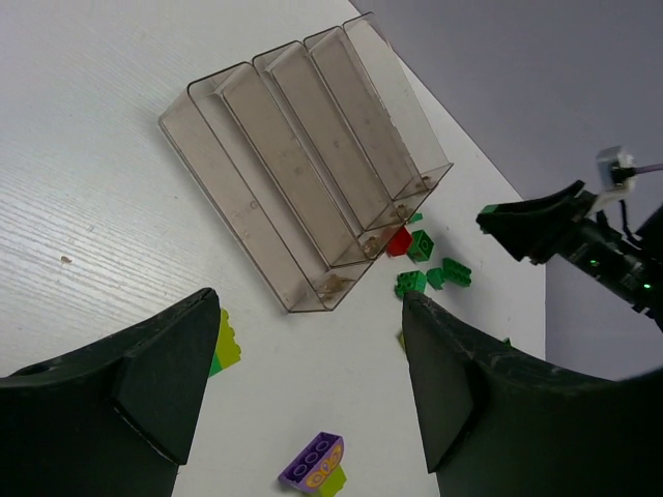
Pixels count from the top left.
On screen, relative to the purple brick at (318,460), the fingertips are higher.
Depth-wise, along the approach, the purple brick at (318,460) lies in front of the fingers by 0.9 cm.
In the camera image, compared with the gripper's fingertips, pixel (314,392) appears lower.
